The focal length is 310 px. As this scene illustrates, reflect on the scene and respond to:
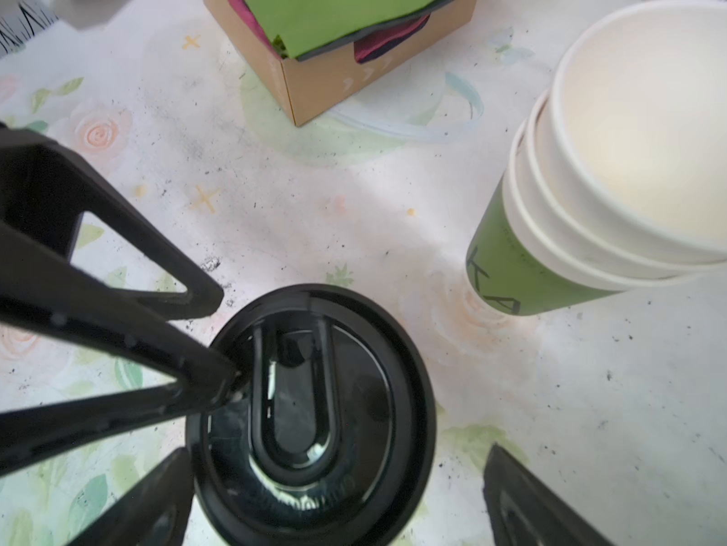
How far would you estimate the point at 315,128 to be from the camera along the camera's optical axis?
0.284m

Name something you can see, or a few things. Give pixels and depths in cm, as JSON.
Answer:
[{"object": "brown box", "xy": [326, 80], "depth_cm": 26.3}]

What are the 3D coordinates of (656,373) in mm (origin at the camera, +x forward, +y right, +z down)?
(216, 192, 62)

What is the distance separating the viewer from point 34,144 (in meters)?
0.098

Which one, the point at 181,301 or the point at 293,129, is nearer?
the point at 181,301

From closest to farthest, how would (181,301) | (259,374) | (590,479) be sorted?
1. (259,374)
2. (181,301)
3. (590,479)

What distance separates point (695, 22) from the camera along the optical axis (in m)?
0.118

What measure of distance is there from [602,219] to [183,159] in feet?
1.008

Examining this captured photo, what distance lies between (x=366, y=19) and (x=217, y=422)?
0.852 ft

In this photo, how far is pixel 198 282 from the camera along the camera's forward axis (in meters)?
0.135

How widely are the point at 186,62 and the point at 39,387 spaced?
0.311 meters

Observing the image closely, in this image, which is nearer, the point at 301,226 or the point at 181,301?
the point at 181,301

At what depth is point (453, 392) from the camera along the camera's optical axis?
0.211 metres

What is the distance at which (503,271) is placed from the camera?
170mm

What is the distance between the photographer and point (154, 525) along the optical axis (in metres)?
0.066

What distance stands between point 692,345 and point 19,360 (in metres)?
0.493

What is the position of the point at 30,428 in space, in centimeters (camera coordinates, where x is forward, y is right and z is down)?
(6.6, -8.2, 3.6)

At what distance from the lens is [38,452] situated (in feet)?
0.218
